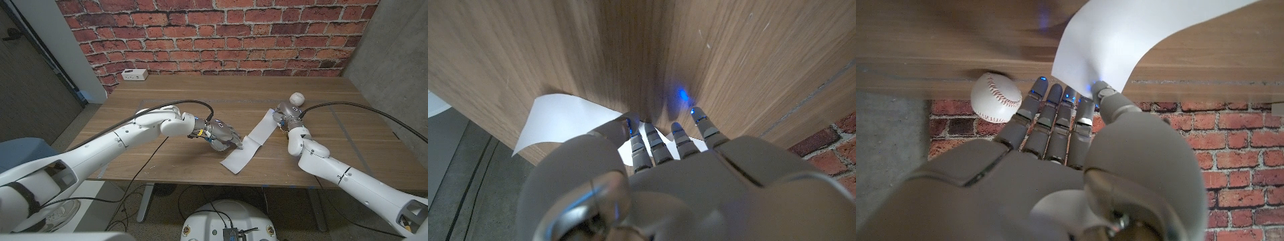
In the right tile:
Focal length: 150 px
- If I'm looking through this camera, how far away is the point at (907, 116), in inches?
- 18.9 in from the camera.
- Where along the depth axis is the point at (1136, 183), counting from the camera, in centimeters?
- 4.4 cm, roughly.
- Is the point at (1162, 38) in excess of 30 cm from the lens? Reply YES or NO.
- NO
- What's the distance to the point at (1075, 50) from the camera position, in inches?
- Close to 5.0 in.
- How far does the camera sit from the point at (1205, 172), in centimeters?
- That's 56.3 cm.
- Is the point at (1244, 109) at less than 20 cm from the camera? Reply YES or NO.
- NO
